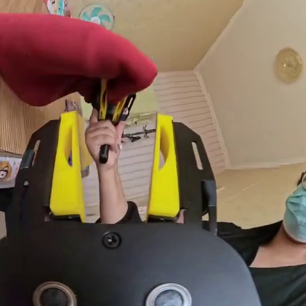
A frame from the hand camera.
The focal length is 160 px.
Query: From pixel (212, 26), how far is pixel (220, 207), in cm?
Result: 242.4 cm
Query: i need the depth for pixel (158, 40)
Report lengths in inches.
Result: 76.4 in
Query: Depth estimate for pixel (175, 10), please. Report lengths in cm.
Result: 142.6 cm
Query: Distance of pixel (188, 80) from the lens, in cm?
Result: 312.0 cm
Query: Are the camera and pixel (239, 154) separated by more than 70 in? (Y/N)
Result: Y
